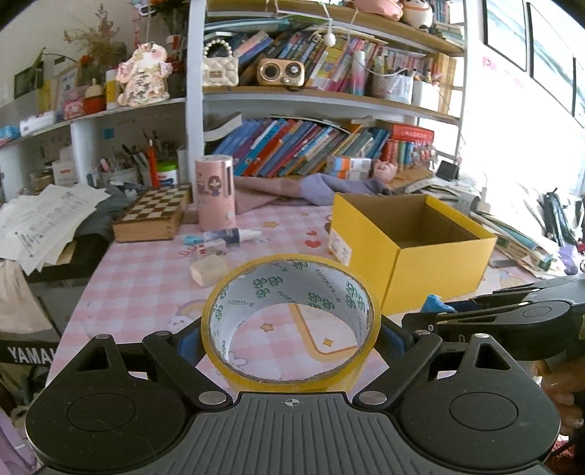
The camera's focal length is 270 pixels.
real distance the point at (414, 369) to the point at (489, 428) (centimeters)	3.2
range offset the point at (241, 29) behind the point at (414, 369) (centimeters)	49.6
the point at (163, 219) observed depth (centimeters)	53.8
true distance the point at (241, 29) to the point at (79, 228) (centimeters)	67.6
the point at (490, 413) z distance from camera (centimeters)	4.4
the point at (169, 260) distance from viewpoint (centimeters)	49.3
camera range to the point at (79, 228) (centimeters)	49.3
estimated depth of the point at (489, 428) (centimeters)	4.0
